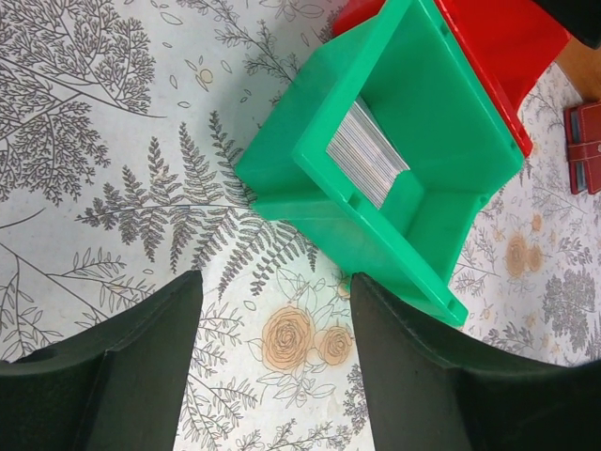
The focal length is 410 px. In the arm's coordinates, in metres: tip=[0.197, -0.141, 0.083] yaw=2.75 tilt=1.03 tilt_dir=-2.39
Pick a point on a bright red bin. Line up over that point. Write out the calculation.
Bright red bin: pixel (511, 38)
Spot straight below the gripper: (193, 267)
Error right in the image ≈ 0.278 m
Error up in the image ≈ 0.192 m
Image right, in the arm's axes = (cos(yaw), sin(yaw)) = (cos(2.75), sin(2.75)) = (-0.924, 0.382)
Image up, in the arm's axes = (-sin(yaw), cos(yaw)) = (-0.382, -0.924)
Move = error right * image right + error up * image up = 0.278 * (-0.924, 0.382) + 0.192 * (-0.382, -0.924) = (-0.330, -0.071) m
Target = tip + move = (0.197, -0.141) + (-0.330, -0.071) = (-0.133, -0.212) m
Length of the move = sqrt((-0.330)^2 + (-0.071)^2) = 0.338 m
Lined up already (within 0.02 m)? 0.338 >= 0.02, so no
